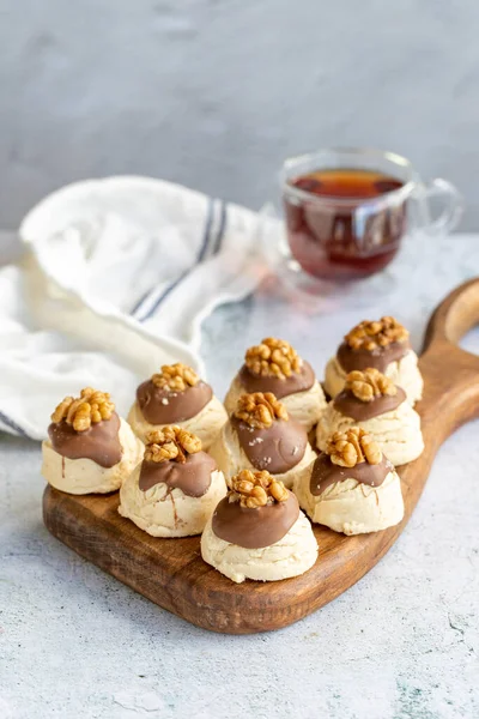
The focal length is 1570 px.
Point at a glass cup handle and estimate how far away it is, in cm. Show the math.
Pixel: (447, 210)
Endpoints: (438, 177), (441, 234)
Size in pixels = sqrt((441 - 438)**2 + (234 - 177)**2) = 57 px
True size ~ 3.7 cm
Depth = focal length * true size / size in pixels = 1570 * 3.7 / 57 = 101.9 cm
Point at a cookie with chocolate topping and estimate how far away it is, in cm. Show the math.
Pixel: (259, 531)
Endpoints: (225, 497), (299, 573)
Size in pixels = sqrt((299 - 225)**2 + (573 - 497)**2) = 106 px
True size ~ 4.6 cm
Depth = focal length * true size / size in pixels = 1570 * 4.6 / 106 = 68.1 cm
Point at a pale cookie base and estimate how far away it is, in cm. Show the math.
Pixel: (265, 557)
Endpoints: (204, 559), (316, 551)
Size in pixels = sqrt((316 - 204)**2 + (559 - 551)**2) = 112 px
True size ~ 5.0 cm
Depth = focal length * true size / size in pixels = 1570 * 5.0 / 112 = 70.1 cm
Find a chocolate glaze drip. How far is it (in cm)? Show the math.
Pixel: (254, 523)
Endpoints: (212, 527), (298, 515)
Size in pixels = sqrt((298 - 212)**2 + (527 - 515)**2) = 87 px
True size ~ 3.8 cm
Depth = focal length * true size / size in pixels = 1570 * 3.8 / 87 = 68.6 cm
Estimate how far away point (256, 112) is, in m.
1.16
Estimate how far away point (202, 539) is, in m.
0.70
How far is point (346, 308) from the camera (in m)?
0.99
